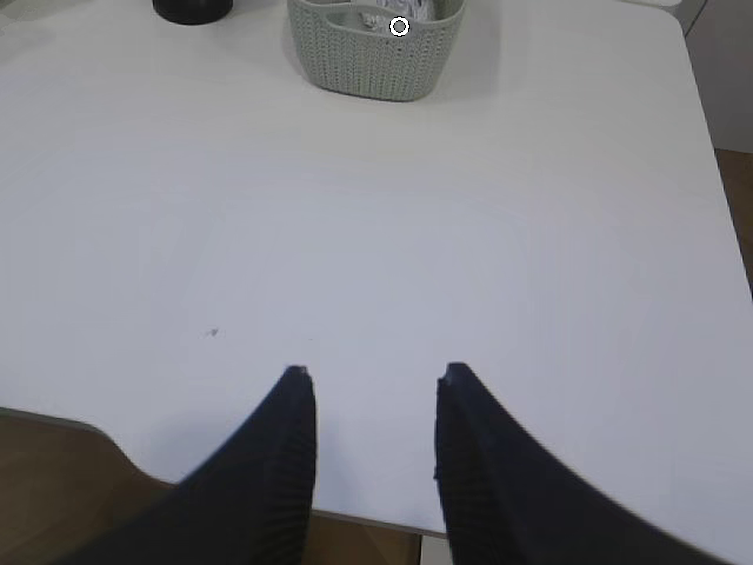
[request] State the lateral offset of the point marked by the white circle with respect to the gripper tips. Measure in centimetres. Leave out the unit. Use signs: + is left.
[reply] -2.8
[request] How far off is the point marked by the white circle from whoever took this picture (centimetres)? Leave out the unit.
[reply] 45.6
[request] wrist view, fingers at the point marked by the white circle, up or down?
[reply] up
